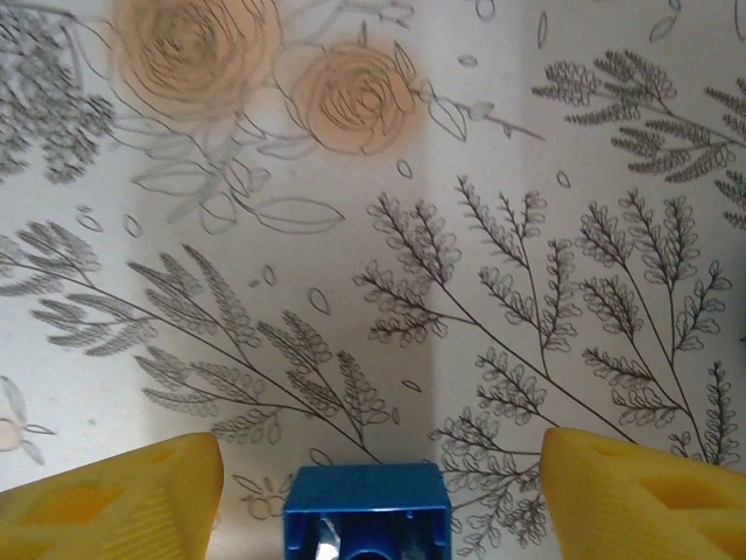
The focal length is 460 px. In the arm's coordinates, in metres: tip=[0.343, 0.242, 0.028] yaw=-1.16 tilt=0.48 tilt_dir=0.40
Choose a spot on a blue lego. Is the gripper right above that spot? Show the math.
Blue lego: pixel (367, 510)
Going straight down, the gripper lands at: (381, 434)
Error right in the picture ≈ -0.002 m
Error up in the picture ≈ -0.008 m
Picture right, in the arm's axes = (cos(yaw), sin(yaw)) = (cos(-1.16), sin(-1.16)) = (0.399, -0.917)
Picture up, in the arm's axes = (-sin(yaw), cos(yaw)) = (0.917, 0.399)
Move = error right × picture right + error up × picture up = -0.002 × (0.399, -0.917) + (-0.008) × (0.917, 0.399) = (-0.008, -0.001) m
New position = tip + move = (0.343, 0.242) + (-0.008, -0.001) = (0.335, 0.241) m
Distance to move = √((-0.008)² + (-0.001)²) = 0.008 m
Lined up (within 0.02 m)? 0.008 < 0.02, so yes
